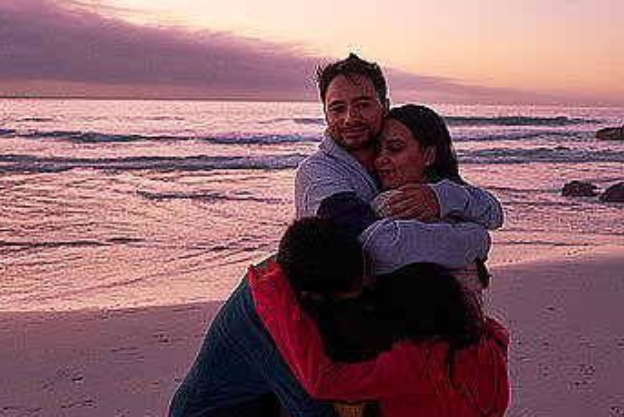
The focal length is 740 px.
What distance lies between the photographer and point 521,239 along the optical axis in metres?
11.5

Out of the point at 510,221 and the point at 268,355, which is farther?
the point at 510,221

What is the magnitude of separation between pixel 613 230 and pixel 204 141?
2542cm

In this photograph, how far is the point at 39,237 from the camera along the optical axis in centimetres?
1182

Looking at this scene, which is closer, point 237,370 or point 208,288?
point 237,370

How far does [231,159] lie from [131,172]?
5.34 meters

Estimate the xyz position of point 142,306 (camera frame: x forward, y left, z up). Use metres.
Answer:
(7.55, 1.64, -0.95)

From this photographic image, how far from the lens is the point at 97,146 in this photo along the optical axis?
30888 mm

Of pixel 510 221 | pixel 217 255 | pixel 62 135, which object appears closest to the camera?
pixel 217 255

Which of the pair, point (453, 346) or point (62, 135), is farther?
point (62, 135)

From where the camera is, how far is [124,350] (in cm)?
608

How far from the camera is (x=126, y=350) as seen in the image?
6.08m

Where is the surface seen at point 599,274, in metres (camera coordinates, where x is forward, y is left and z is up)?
(8.35, -3.32, -0.76)

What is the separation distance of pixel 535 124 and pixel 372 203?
176ft

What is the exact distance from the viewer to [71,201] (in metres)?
16.1

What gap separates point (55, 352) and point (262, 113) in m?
58.5

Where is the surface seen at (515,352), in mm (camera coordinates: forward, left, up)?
(5704, -1583, -1115)

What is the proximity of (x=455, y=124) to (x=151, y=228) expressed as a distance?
40.3 meters

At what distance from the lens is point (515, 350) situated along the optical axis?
5.75 metres

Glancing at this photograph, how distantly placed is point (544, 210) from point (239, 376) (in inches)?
535

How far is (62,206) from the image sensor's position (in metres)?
15.3

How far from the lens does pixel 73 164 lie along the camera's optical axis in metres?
24.3

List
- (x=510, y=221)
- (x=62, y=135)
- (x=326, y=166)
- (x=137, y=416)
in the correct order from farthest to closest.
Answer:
(x=62, y=135) > (x=510, y=221) > (x=137, y=416) > (x=326, y=166)
